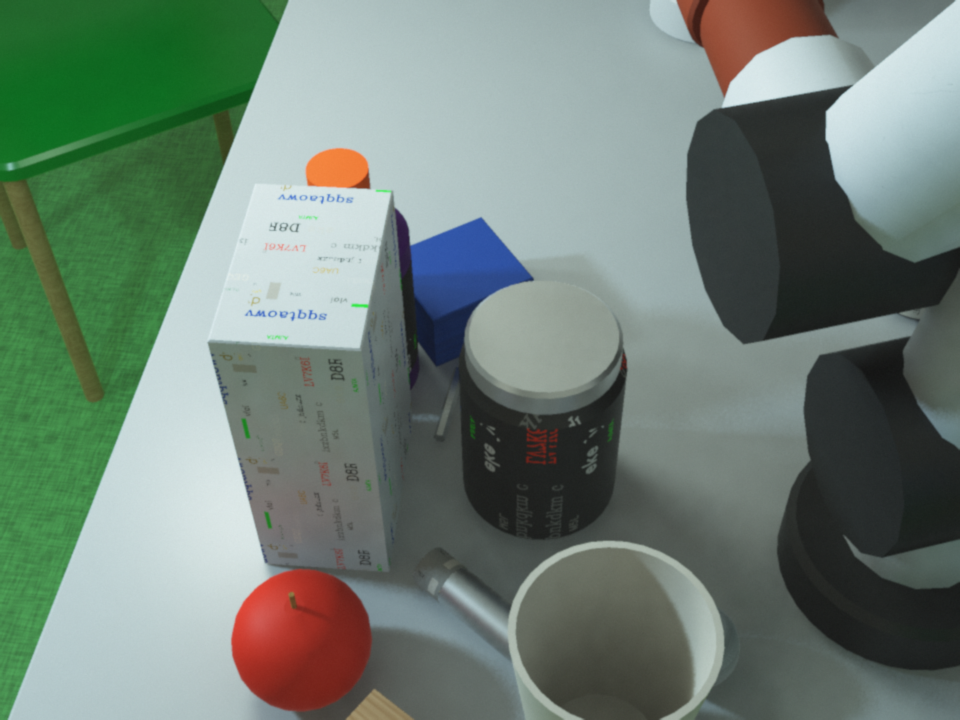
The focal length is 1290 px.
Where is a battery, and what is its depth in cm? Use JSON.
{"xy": [466, 597], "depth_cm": 60.3}
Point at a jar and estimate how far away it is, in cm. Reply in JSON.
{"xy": [541, 408], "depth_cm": 56.7}
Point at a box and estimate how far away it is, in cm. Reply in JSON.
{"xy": [317, 373], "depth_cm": 52.3}
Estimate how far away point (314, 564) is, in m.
0.64
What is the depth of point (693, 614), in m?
0.51
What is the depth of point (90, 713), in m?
0.59
